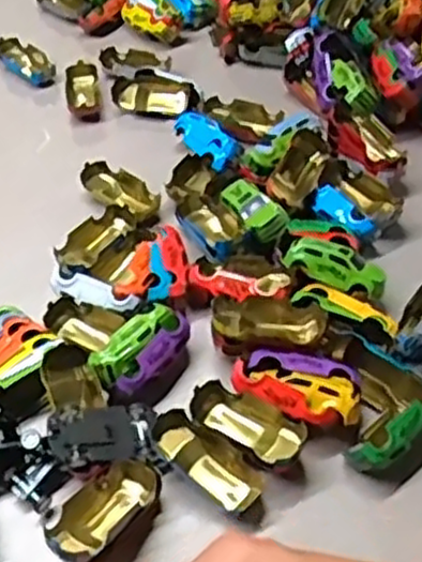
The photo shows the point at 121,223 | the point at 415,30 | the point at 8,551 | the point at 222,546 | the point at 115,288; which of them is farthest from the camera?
the point at 415,30

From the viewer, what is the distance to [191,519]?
0.411 m

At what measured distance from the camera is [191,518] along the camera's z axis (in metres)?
0.412

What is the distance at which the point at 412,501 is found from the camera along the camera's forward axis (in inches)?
16.58

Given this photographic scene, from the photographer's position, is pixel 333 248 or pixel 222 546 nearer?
pixel 222 546

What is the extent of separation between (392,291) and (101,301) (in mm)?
191

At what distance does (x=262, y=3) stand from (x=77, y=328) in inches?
14.07

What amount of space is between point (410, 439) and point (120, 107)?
1.212 feet

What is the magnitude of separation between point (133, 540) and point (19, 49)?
0.465 metres

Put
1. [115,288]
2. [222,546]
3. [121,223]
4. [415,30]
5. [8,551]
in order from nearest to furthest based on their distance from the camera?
[222,546], [8,551], [115,288], [121,223], [415,30]

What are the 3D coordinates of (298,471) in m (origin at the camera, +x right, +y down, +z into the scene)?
(0.047, 0.103, 0.430)

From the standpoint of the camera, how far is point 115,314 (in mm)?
477

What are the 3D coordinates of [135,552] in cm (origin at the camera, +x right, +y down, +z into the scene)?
(-3.8, 13.6, 39.8)

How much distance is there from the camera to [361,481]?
42.7cm

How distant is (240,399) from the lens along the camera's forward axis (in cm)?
44.3

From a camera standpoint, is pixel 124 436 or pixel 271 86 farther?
pixel 271 86

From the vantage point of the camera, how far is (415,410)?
0.428 metres

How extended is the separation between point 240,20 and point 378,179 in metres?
0.205

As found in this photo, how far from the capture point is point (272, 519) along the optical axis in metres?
0.414

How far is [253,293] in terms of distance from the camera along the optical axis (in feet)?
1.583

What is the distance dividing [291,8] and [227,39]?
2.62 inches

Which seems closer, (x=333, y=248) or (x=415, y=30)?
(x=333, y=248)

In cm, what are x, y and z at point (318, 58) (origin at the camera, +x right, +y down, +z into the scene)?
(8.7, -18.0, 62.3)
